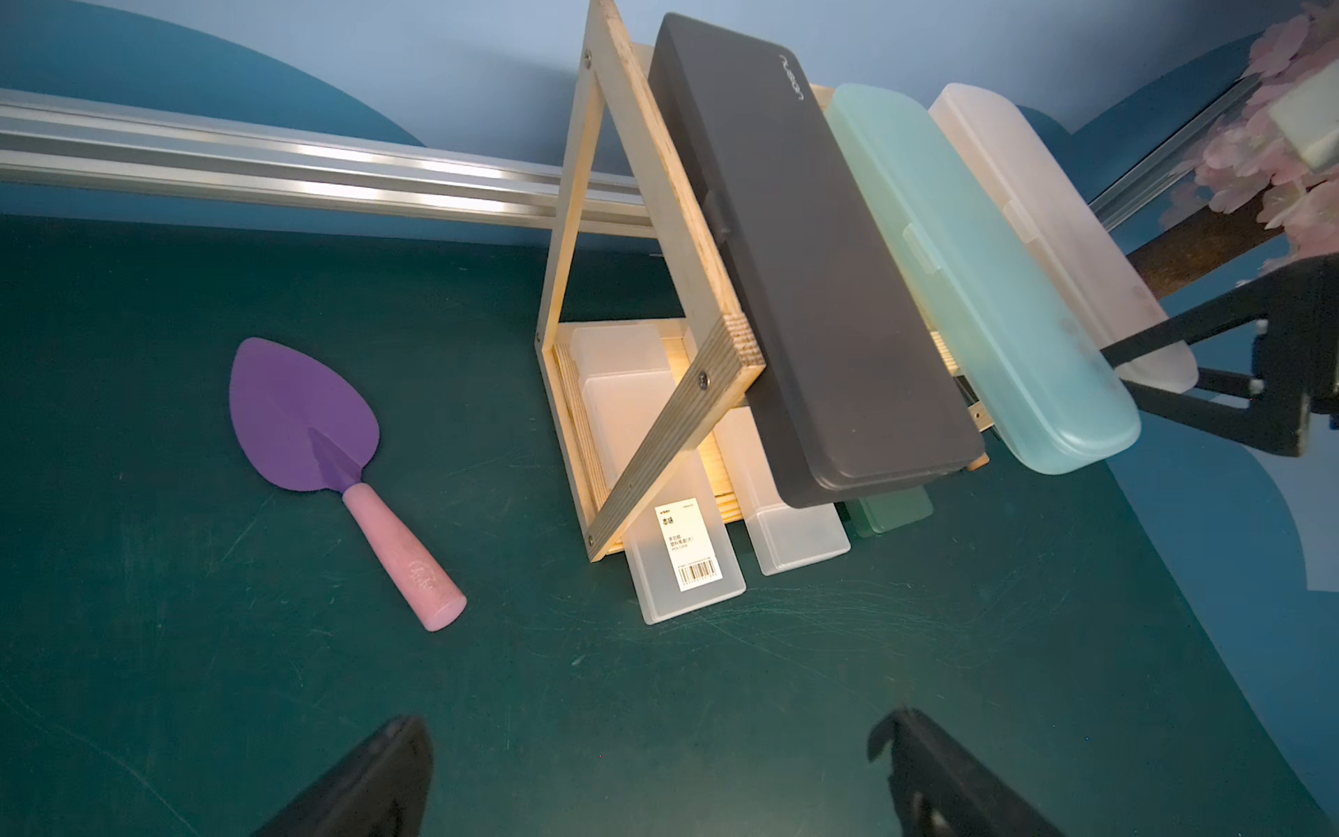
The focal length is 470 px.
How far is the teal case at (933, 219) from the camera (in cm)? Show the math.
Physical size ≈ 19.5 cm
Opposite edges: (844, 85), (1095, 460)
Apparent size = √((1095 − 844)² + (460 − 85)²) = 451 px
Depth = focal length × physical size / apparent size = 470 × 19.5 / 451 = 20.3 cm
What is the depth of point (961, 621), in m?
0.419
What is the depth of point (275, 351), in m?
0.303
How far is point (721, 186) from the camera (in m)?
0.159
